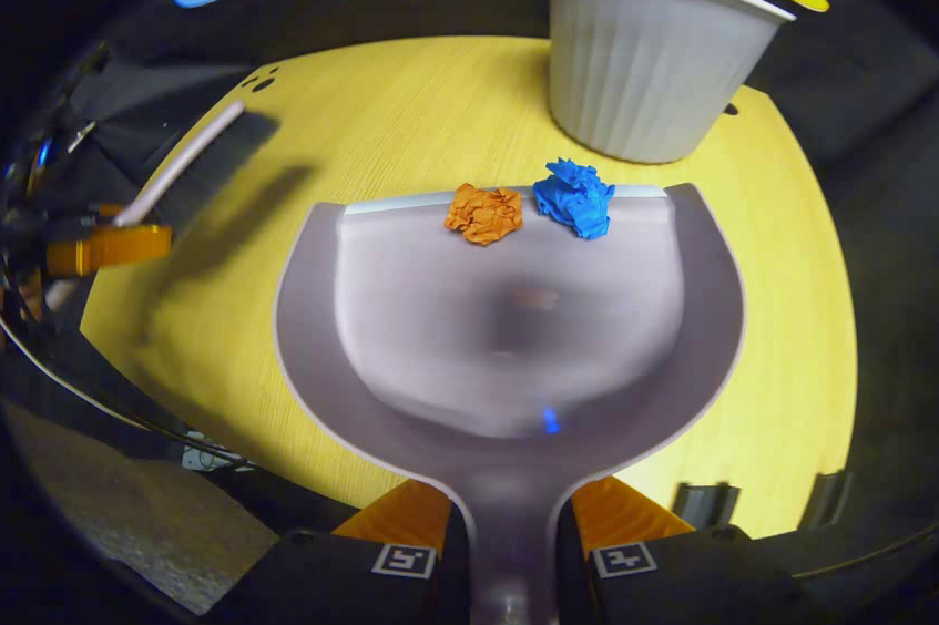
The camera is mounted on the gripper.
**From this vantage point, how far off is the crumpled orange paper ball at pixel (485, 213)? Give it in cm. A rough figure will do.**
Close to 18 cm.

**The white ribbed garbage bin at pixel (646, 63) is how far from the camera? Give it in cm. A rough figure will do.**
Maybe 16 cm.

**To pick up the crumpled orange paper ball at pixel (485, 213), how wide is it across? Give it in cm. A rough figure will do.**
Maybe 4 cm.

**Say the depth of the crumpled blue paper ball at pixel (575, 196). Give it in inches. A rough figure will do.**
It's 7 in away.

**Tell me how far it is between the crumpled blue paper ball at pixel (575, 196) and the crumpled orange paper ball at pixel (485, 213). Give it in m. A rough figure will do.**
About 0.05 m.

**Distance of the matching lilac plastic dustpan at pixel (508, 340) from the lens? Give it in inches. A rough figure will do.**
7 in from the camera.

